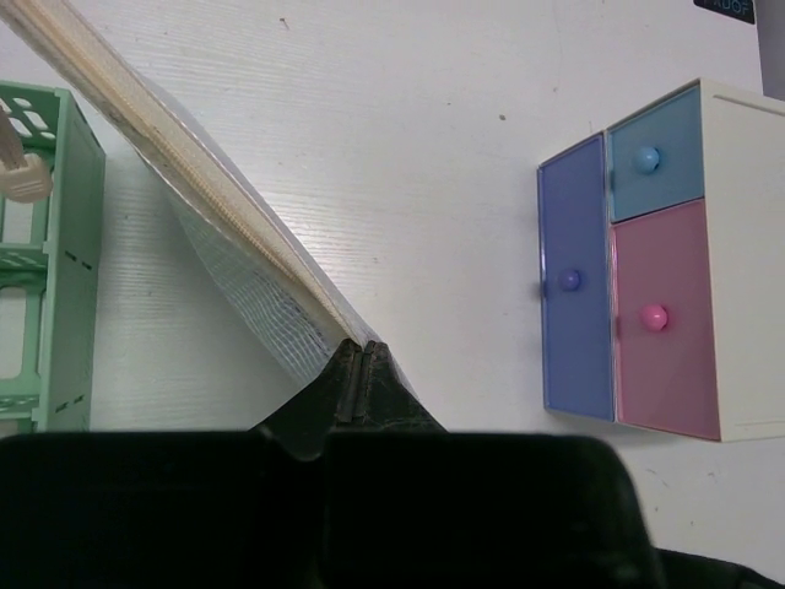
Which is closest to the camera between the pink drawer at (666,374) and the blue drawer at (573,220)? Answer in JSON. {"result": "pink drawer"}
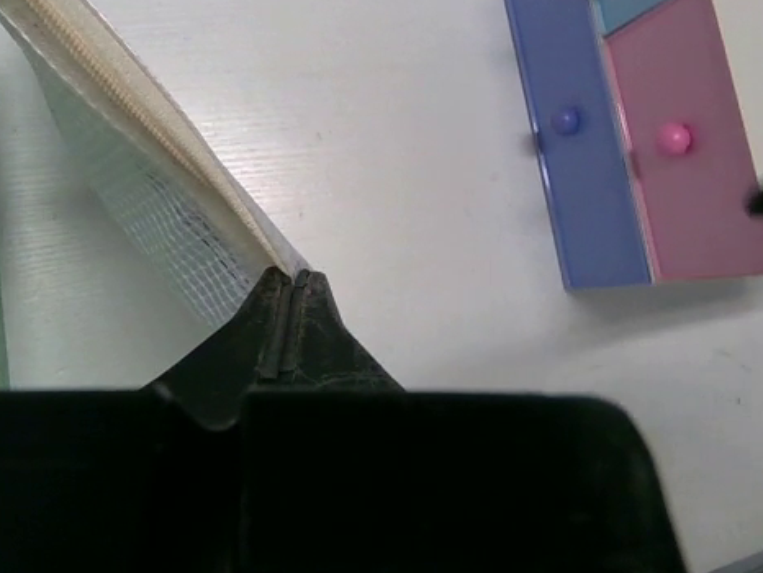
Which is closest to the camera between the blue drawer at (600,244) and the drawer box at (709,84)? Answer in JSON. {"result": "drawer box"}
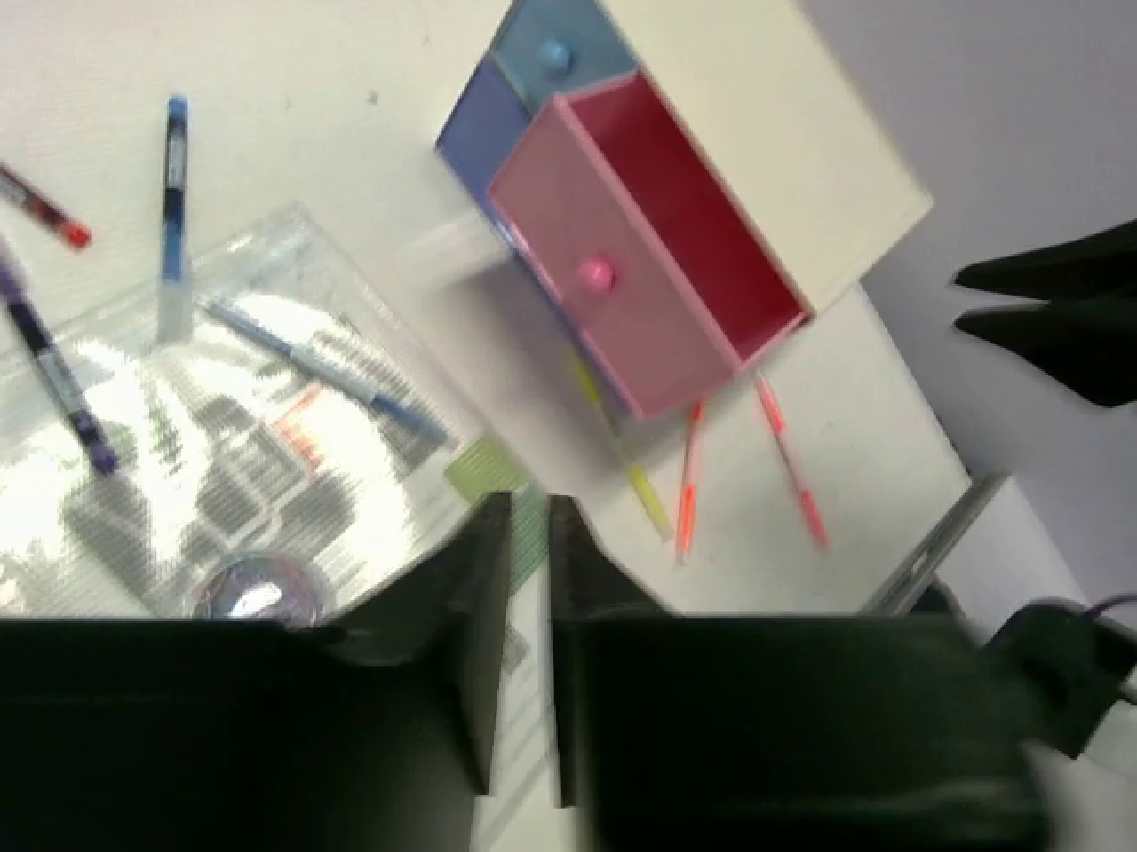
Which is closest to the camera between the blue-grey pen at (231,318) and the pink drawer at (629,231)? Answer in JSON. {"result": "pink drawer"}
